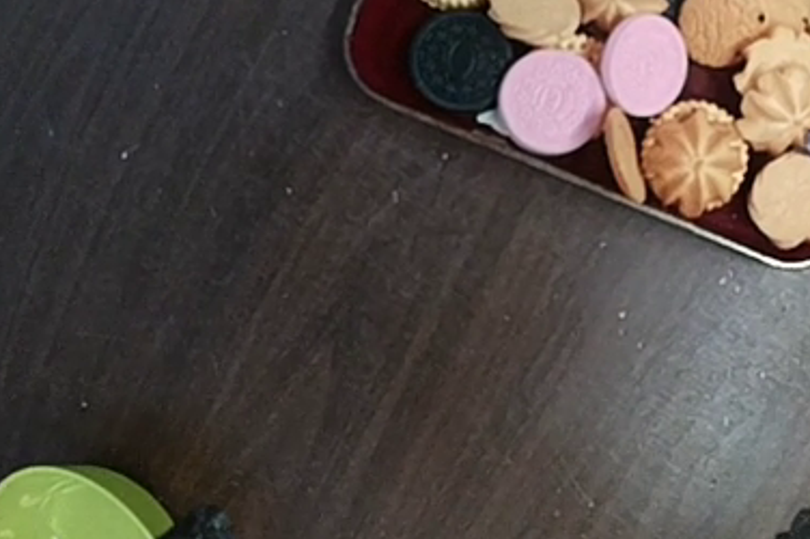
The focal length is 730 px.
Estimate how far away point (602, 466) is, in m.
0.314
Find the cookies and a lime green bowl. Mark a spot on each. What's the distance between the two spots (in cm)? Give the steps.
Cookies: at (632, 20), depth ≈ 29.7 cm
Lime green bowl: at (59, 537), depth ≈ 29.9 cm
Offset in the image plane ≈ 38.1 cm
Depth offset = 29.9 - 29.7 = 0.2 cm
Distance = √(offset in the image plane² + depth offset²) = √(38.1² + 0.2²) = 38.1 cm
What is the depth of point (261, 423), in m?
0.318
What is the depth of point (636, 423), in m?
0.315
